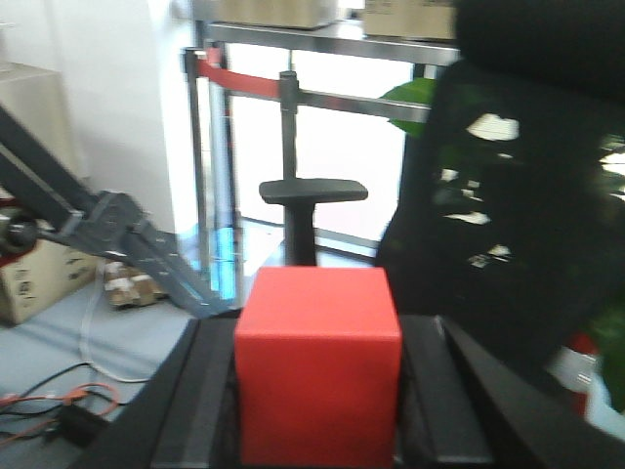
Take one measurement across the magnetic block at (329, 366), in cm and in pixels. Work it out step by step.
Real span ≈ 3.0 cm
Endpoints: (235, 364), (400, 369)
Apparent span = sqrt((400 - 235)^2 + (369 - 364)^2) = 165 px
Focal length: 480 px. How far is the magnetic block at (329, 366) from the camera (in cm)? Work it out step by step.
Depth = focal length * real span / apparent span = 480 * 3.0 / 165 = 8.7 cm
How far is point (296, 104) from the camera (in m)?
1.286
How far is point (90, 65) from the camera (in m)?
1.980
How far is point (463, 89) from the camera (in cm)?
84.8
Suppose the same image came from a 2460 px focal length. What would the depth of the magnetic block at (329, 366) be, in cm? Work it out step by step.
Depth = focal length * real span / apparent span = 2460 * 3.0 / 165 = 44.7 cm
